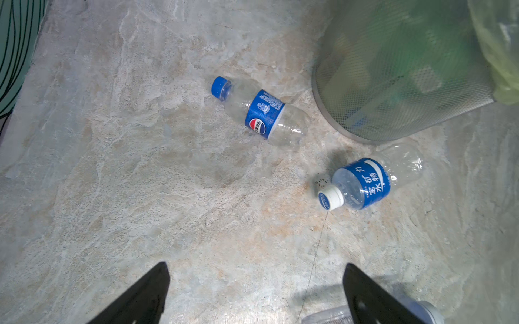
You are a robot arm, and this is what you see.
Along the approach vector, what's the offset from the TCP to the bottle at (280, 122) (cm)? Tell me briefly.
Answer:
Looks like 19.2 centimetres.
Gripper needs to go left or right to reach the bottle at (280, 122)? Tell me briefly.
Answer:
Right, no doubt.
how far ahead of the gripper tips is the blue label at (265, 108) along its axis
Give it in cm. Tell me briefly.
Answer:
I'd say 20.1 centimetres.
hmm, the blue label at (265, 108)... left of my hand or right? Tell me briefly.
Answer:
From what I can see, right.
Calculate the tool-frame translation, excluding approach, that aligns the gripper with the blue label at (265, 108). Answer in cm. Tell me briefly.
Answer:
Move 1.7 centimetres to the right and 4.1 centimetres up.
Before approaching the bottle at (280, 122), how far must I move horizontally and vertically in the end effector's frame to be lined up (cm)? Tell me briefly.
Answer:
Go 3.7 centimetres to the right and 2.5 centimetres up.
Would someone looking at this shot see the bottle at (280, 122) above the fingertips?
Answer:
Yes.
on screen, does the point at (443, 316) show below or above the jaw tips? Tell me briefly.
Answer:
The point at (443, 316) appears below the jaw tips in the shot.
